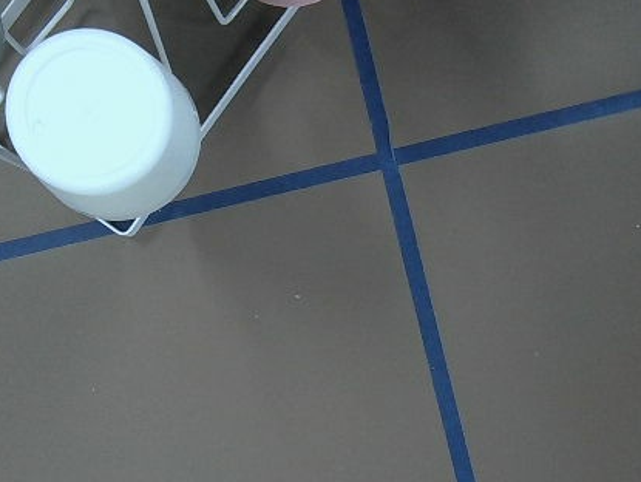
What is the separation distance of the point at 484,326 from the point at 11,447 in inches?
10.93

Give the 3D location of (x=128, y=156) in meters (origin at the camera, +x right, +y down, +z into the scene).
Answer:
(-0.066, -0.029, 0.247)

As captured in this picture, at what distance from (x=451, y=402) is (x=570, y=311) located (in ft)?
0.275

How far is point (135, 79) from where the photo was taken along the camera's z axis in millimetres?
247

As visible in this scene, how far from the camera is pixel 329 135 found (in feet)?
1.358

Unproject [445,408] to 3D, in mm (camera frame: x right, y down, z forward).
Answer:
(70, 94, 407)

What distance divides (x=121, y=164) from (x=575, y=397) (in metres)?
0.291

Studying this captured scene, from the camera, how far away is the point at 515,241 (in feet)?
1.361

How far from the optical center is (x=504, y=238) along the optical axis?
0.415m

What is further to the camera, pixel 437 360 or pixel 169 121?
pixel 437 360

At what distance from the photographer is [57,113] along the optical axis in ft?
0.799

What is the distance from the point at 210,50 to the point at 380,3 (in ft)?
0.329

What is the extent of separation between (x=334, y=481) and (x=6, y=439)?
0.189 m

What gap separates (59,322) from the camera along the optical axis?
0.400 metres

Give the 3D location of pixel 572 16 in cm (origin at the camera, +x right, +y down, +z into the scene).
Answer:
(14.1, -12.6, 42.4)

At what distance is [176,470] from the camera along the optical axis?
39.8cm

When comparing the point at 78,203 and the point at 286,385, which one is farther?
the point at 286,385

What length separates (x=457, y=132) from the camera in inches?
16.43

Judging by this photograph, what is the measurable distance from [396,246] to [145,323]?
0.149 meters

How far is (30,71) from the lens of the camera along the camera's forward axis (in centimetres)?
24.1

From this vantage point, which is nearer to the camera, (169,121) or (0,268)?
(169,121)
